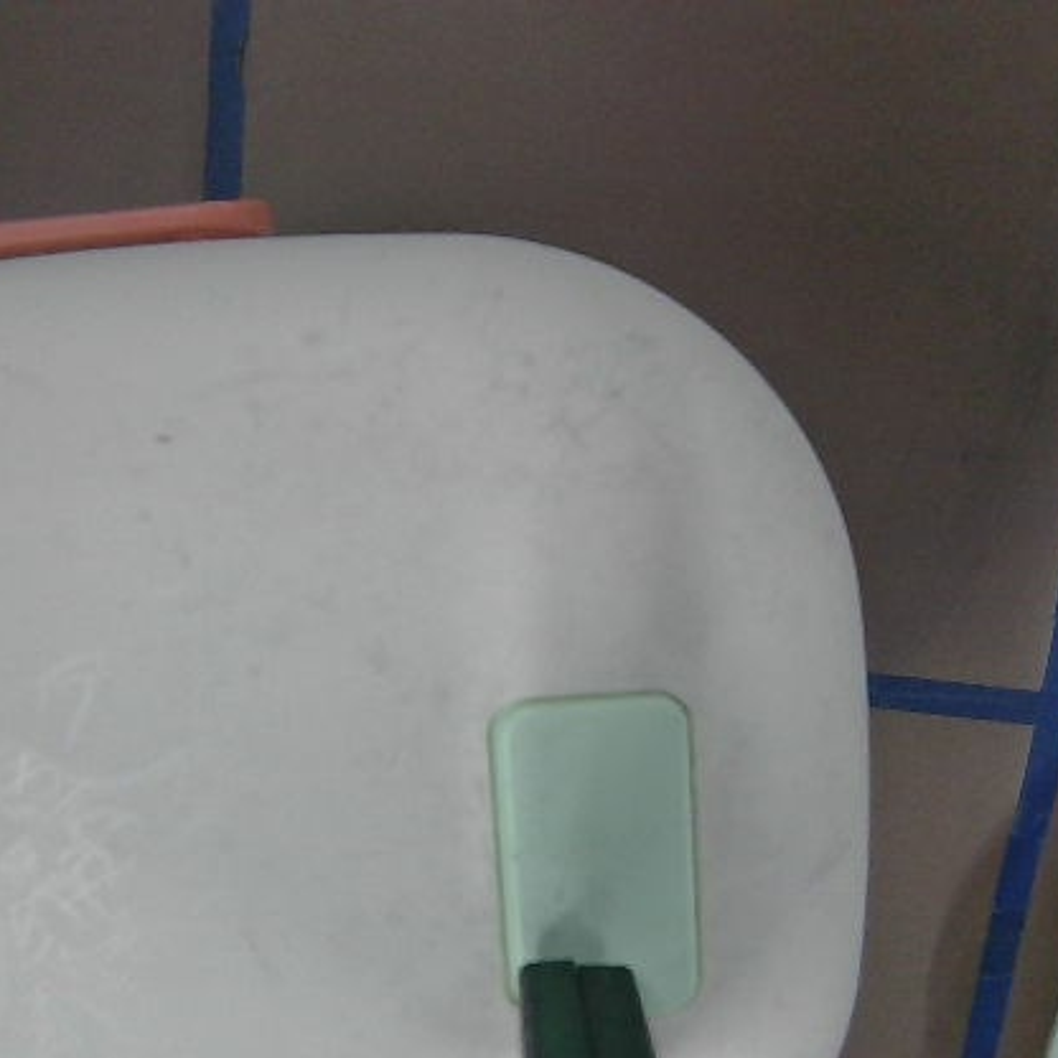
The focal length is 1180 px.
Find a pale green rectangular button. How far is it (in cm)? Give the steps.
Location: (593, 769)
Edge pixels: (500, 858), (693, 851)
Apparent size = √((693 − 500)² + (858 − 851)²) = 193 px
Real size ≈ 2.5 cm
Distance = focal length × real size ÷ apparent size = 1180 × 2.5 ÷ 193 = 15.3 cm
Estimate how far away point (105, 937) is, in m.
0.159
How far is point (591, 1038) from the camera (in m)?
0.137
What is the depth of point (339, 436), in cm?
14.5
